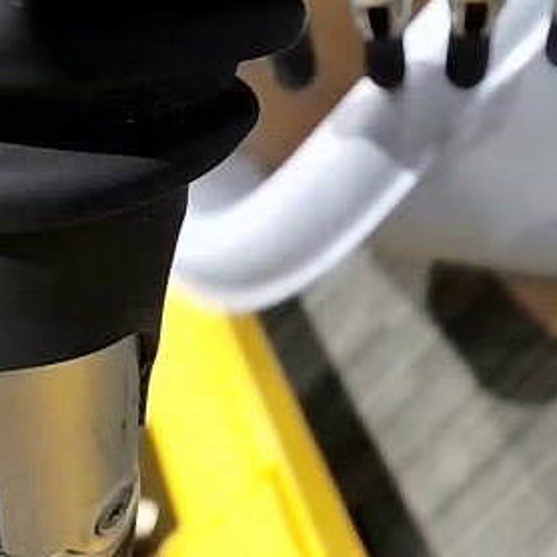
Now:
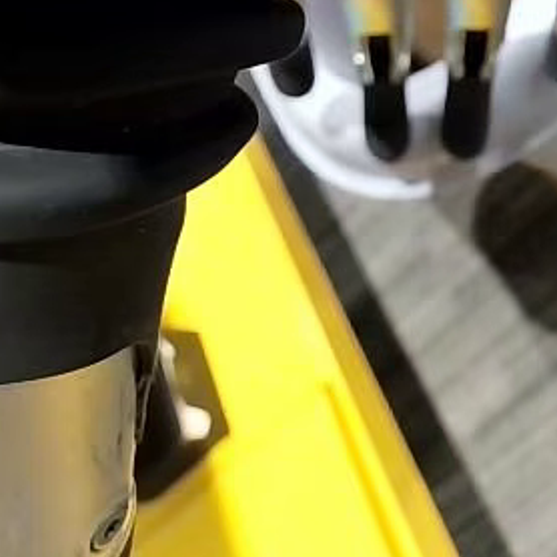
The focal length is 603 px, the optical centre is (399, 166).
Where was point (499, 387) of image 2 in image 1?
[458, 461]
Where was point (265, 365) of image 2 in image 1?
[215, 453]
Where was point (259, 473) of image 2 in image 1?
out of view
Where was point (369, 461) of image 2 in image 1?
[316, 547]
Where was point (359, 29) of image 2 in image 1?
moved
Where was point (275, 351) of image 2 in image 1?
[225, 438]
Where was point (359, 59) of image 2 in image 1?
moved
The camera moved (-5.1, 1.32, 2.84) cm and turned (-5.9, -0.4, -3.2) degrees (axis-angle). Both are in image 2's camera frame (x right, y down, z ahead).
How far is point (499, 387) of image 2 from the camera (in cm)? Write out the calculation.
Match in image 1: (458, 461)
Lens distortion: small
Corrected for the turn = (458, 461) rotated by (5.9, 0.4, 3.2) degrees = (445, 390)
Disparity in x = 445 - 499 = -54 px
Pixels from centre = 445 - 399 = 46 px
Depth = (focal length * move right - pixels from centre * move ahead) / disparity = (603 * (-5.1) - 46 * 2.84) / (-54) = (-3075.3 - 130.64) / (-54) = -3205.94 / (-54) = 59.4 cm
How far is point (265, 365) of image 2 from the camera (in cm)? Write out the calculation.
Match in image 1: (215, 453)
Lens distortion: small
Corrected for the turn = (215, 453) rotated by (5.9, 0.4, 3.2) degrees = (214, 370)
Disparity in x = 214 - 265 = -51 px
Pixels from centre = 214 - 399 = -185 px
Depth = (focal length * move right - pixels from centre * move ahead) / disparity = (603 * (-5.1) - (-185) * 2.84) / (-51) = (-3075.3 - (-525.4)) / (-51) = -2549.9 / (-51) = 50.0 cm
